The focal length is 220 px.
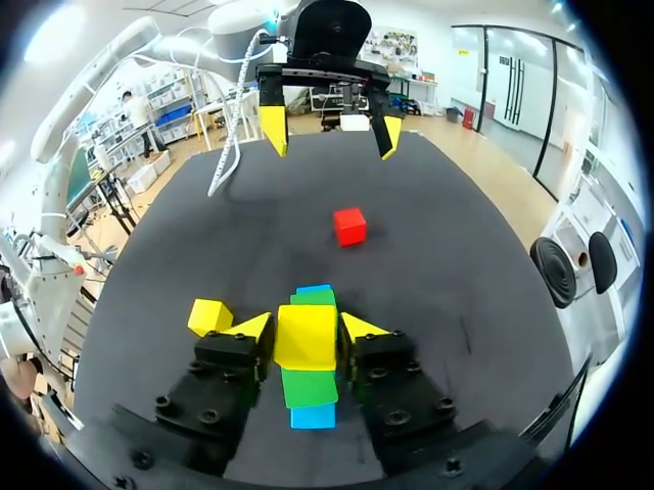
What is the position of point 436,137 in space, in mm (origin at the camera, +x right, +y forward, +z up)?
(1796, 2508, 1454)

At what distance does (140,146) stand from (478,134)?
22.903ft

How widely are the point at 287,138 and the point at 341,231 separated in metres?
0.123

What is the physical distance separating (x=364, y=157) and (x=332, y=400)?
412mm

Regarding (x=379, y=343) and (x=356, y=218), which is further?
(x=356, y=218)

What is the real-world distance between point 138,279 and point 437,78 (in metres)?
5.168

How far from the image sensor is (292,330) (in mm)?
94

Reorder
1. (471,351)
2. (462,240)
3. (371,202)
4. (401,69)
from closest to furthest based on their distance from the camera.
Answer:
1. (471,351)
2. (462,240)
3. (371,202)
4. (401,69)

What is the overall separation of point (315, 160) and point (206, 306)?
336mm

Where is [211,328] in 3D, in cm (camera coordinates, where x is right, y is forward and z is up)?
(-8.7, 15.8, -7.8)

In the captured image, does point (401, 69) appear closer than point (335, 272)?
No

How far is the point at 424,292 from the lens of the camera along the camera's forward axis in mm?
196

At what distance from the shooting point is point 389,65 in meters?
2.977

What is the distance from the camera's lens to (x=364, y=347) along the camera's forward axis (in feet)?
0.231

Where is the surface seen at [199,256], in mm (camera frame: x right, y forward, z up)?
(-149, 257, -25)

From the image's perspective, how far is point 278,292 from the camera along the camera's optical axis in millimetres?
215

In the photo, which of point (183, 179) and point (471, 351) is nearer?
point (471, 351)

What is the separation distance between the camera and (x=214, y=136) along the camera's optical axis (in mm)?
3205

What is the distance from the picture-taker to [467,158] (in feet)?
6.675

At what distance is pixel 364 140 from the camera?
1.557 ft

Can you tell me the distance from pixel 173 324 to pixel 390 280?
9.55 inches

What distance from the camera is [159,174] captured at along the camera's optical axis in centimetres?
243.5

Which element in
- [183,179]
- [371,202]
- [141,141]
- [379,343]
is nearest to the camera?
[379,343]
